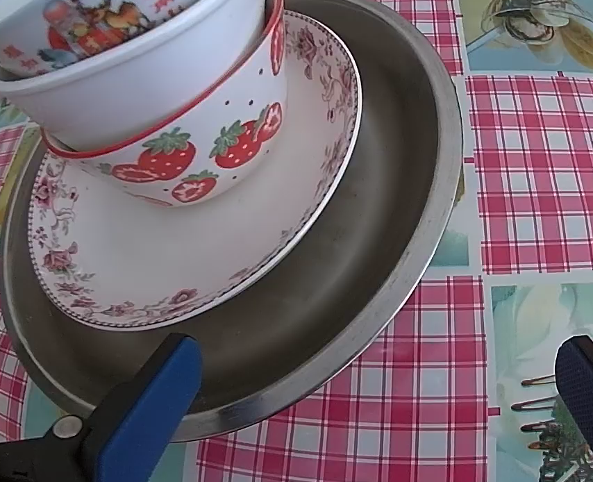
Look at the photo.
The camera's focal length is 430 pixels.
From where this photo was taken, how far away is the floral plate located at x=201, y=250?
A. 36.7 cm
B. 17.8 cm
B
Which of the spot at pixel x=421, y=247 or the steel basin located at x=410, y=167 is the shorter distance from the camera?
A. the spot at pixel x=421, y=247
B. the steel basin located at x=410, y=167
A
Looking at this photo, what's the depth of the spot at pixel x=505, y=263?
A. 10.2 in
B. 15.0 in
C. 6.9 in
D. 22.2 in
C
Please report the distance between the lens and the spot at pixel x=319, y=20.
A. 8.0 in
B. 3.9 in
A
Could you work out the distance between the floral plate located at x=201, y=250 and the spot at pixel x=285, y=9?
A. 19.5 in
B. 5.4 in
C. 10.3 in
B
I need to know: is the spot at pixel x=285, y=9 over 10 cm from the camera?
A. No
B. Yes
B
